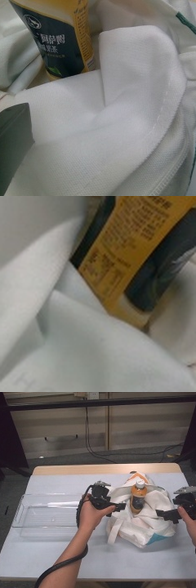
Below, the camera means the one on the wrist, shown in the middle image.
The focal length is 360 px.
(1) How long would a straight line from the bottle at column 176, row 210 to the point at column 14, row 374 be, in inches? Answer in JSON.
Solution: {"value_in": 3.9}
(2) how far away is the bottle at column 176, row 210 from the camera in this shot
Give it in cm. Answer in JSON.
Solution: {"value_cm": 13.7}
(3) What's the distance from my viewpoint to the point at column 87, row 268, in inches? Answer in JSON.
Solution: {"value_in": 7.3}
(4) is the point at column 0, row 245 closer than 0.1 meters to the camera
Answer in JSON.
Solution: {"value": false}
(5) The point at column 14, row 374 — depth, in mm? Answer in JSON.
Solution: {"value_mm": 164}
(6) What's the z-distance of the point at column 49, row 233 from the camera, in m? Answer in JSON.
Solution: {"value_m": 0.173}
